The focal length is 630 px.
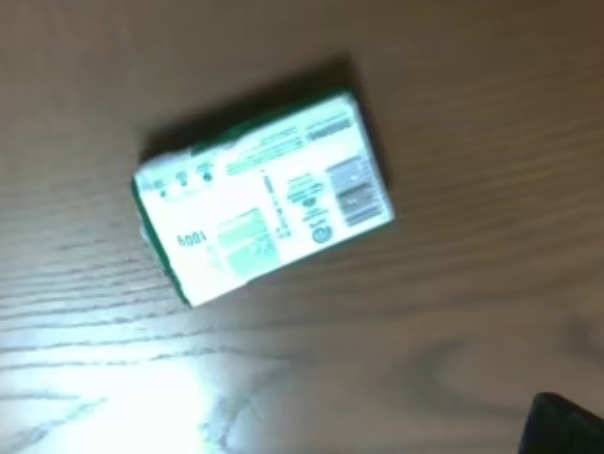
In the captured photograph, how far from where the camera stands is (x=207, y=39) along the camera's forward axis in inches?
9.58

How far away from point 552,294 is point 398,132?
0.105 metres

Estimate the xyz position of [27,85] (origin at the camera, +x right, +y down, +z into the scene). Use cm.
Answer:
(-10.8, -5.6, 23.4)

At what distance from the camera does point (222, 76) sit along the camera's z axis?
0.813 ft

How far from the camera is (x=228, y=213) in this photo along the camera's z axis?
0.236 m

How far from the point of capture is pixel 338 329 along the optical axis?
28.5 centimetres

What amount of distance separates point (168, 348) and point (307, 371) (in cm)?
6.4

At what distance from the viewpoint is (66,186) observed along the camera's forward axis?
247 mm

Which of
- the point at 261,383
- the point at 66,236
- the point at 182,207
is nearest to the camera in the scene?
the point at 182,207

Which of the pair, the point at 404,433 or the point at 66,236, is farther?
the point at 404,433

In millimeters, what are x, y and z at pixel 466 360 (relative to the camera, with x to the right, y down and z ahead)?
(73, 60, 300)

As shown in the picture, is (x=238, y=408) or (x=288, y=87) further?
(x=238, y=408)

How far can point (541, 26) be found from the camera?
0.875ft

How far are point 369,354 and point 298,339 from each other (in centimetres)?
3.4

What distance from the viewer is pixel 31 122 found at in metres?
0.238

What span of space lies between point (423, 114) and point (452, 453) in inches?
6.33

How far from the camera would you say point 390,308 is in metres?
0.287

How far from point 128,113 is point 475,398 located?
0.204 meters

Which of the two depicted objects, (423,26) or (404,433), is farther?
(404,433)

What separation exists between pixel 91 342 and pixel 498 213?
18.6cm

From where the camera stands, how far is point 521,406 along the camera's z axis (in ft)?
1.021

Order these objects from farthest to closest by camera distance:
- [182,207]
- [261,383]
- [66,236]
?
[261,383], [66,236], [182,207]

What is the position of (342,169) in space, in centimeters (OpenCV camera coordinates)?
(1.4, -2.2, 23.9)
